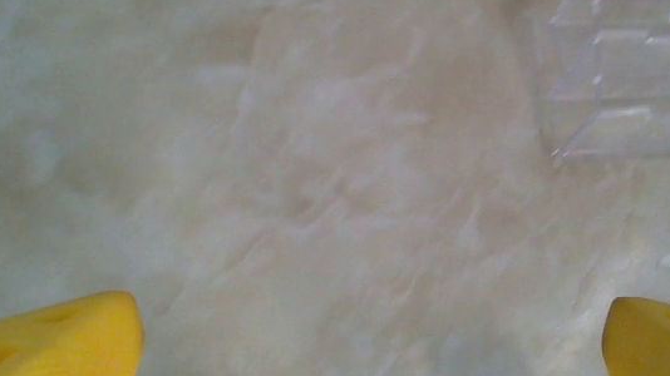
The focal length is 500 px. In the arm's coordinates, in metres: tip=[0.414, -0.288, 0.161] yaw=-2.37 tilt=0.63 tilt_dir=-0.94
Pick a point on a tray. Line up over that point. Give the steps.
Tray: at (653, 87)
Where the gripper would land: (341, 263)
Gap right in the picture ≈ 0.162 m
Gap up in the picture ≈ 0.089 m
Picture right, in the arm's axes = (cos(yaw), sin(yaw)) = (cos(-2.37), sin(-2.37)) = (-0.717, -0.697)
Picture up, in the arm's axes = (-sin(yaw), cos(yaw)) = (0.697, -0.717)
Move = gap right × picture right + gap up × picture up = 0.162 × (-0.717, -0.697) + 0.089 × (0.697, -0.717) = (-0.054, -0.177) m
Goal = tip + move = (0.414, -0.288) + (-0.054, -0.177) = (0.360, -0.465) m
Length of the move = √((-0.054)² + (-0.177)²) = 0.185 m
Lined up before the move (within 0.02 m)? 0.185 ≥ 0.02, so no
